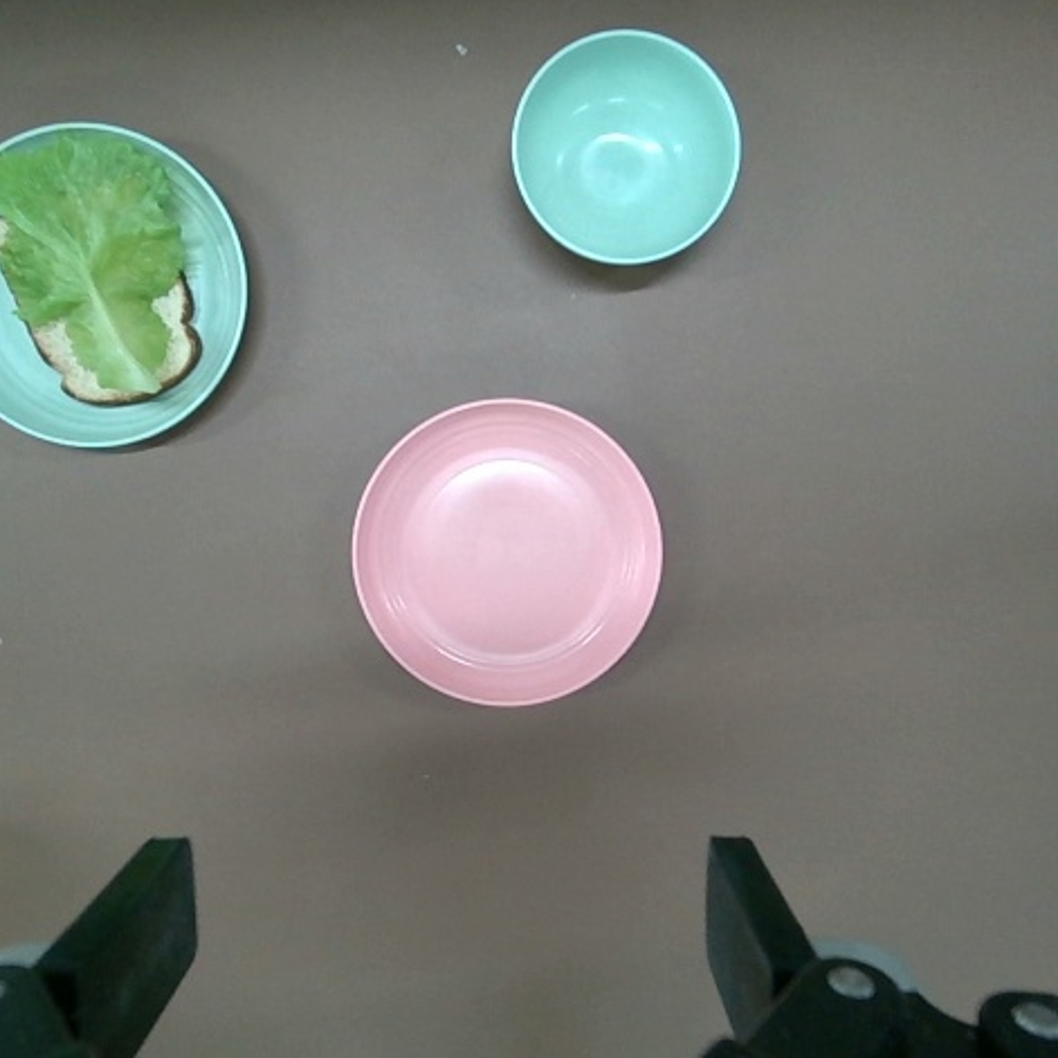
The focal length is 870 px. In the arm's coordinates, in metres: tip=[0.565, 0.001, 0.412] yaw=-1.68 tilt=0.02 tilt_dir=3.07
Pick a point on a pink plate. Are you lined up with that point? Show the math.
Pink plate: at (508, 529)
Spot straight below the gripper: (492, 553)
Gap right in the picture ≈ 0.010 m
Gap up in the picture ≈ 0.015 m
Picture right, in the arm's axes = (cos(yaw), sin(yaw)) = (cos(-1.68), sin(-1.68)) = (-0.109, -0.994)
Picture up, in the arm's axes = (-sin(yaw), cos(yaw)) = (0.994, -0.109)
Move = gap right × picture right + gap up × picture up = 0.010 × (-0.109, -0.994) + 0.015 × (0.994, -0.109) = (0.014, -0.012) m
New position = tip + move = (0.565, 0.001) + (0.014, -0.012) = (0.579, -0.011) m
Distance to move = √(0.014² + (-0.012)²) = 0.018 m
Lined up (within 0.02 m)? 0.018 < 0.02, so yes
